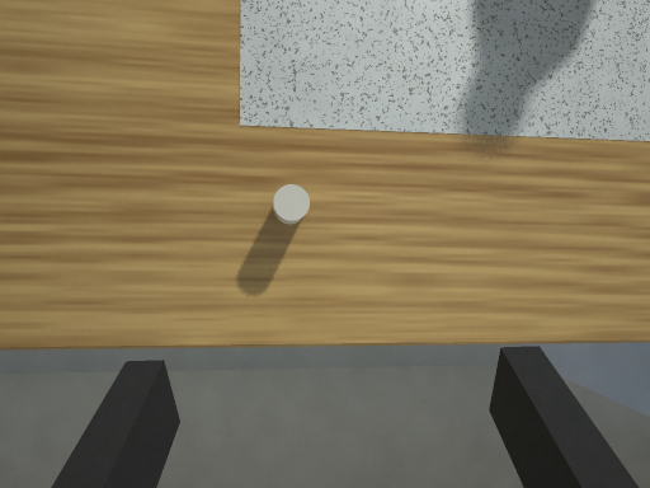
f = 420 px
From the viewpoint of this photo, the cap located at [291, 203] is 19.9 cm away.
Before approaching the spot at pixel [470, 149], the arm must first move 8.2 cm right and 2.4 cm up.
The sideways correction needed to align the end effector with the cap located at [291, 203] is 1.7 cm left.
Projected onto the approach axis, the distance from the fingertips to the spot at pixel [394, 64] comes to 17.0 cm.
Compared with the fingertips, the spot at pixel [575, 92] sits off to the side by 14.6 cm right.
The forward offset of the spot at pixel [470, 149] from the gripper's fingertips along the approach axis is 15.4 cm.
The end effector points straight at the spot at pixel [394, 64] after shifting 3.8 cm right and 6.8 cm up.
The spot at pixel [575, 92] appears at a camera distance of 24.7 cm.
